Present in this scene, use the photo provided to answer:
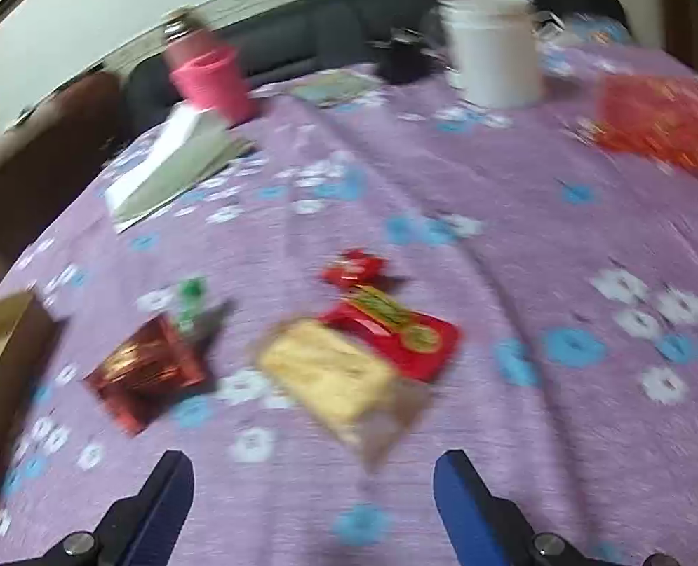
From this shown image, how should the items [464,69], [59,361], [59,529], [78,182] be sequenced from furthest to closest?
[78,182] > [464,69] > [59,361] > [59,529]

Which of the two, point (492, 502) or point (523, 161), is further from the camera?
point (523, 161)

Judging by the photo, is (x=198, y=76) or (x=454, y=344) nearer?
(x=454, y=344)

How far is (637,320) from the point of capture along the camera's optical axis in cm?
17.1

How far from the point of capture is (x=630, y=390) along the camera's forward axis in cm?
14.8

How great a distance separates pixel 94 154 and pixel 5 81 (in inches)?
39.82

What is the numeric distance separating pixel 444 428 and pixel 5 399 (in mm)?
298

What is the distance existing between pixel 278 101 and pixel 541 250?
428 millimetres

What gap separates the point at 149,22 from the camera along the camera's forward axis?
1.459 metres

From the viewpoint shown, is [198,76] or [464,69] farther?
[198,76]

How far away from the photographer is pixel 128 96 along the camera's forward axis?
1.466 meters

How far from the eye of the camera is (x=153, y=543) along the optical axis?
0.244 feet

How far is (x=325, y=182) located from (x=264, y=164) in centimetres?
9.8

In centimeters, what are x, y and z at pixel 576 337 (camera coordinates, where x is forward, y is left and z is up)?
(17.6, -10.4, -2.2)

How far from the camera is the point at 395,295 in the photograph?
225 mm

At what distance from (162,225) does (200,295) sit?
0.161 metres

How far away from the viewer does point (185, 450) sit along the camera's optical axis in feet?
0.608

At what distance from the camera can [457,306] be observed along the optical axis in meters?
0.204

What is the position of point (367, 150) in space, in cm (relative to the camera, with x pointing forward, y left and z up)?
(35.5, -1.7, 11.3)

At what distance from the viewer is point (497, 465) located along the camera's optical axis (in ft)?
0.472

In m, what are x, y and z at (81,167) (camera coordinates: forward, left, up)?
(1.404, 1.017, 0.490)

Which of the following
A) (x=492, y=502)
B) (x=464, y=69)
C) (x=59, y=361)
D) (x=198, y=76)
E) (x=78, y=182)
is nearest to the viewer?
(x=492, y=502)

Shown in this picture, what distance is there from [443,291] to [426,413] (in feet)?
0.221
